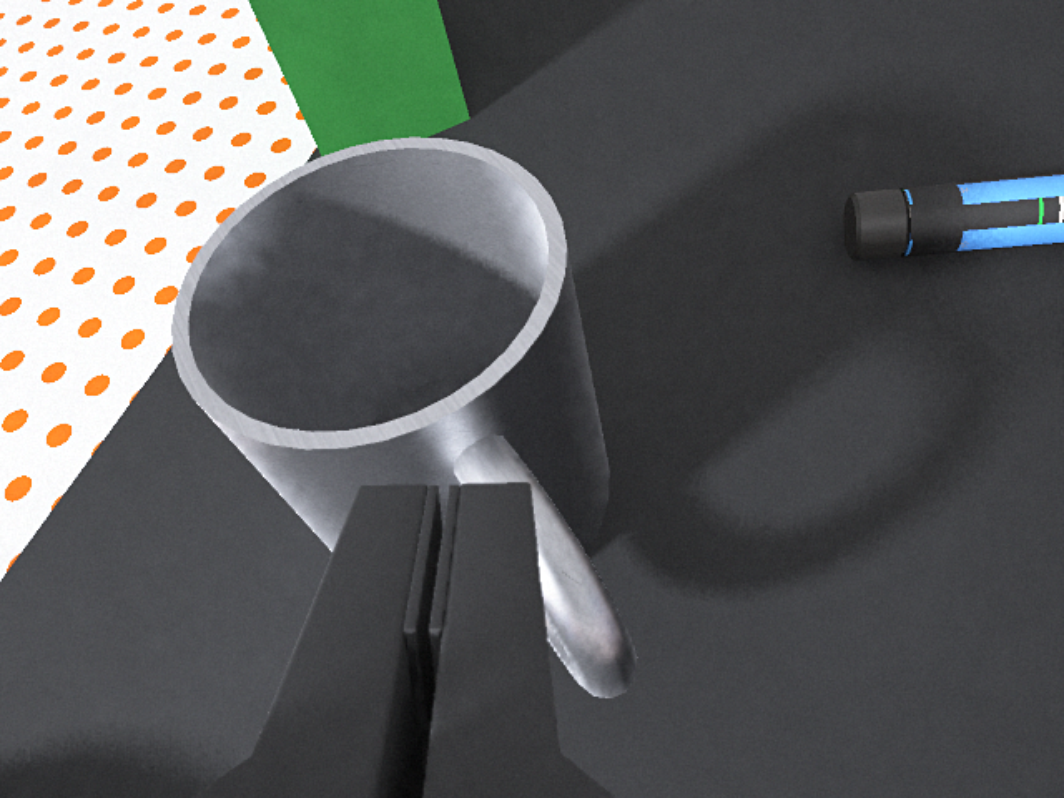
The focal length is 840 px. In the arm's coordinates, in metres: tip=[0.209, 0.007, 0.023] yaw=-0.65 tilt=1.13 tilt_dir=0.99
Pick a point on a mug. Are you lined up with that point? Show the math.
Mug: at (398, 330)
Where the gripper would land, going straight down: (564, 744)
Error right in the image: about -0.034 m
Error up in the image: about 0.089 m
Image right, in the arm's axes = (cos(yaw), sin(yaw)) = (cos(-0.65), sin(-0.65)) = (0.796, -0.605)
Image up, in the arm's axes = (-sin(yaw), cos(yaw)) = (0.605, 0.796)
Move = error right * image right + error up * image up = -0.034 * (0.796, -0.605) + 0.089 * (0.605, 0.796) = (0.027, 0.091) m
New position = tip + move = (0.209, 0.007) + (0.027, 0.091) = (0.236, 0.098) m
Distance to move = sqrt(0.027^2 + 0.091^2) = 0.095 m
Lined up (within 0.02 m)? 0.095 >= 0.02, so no
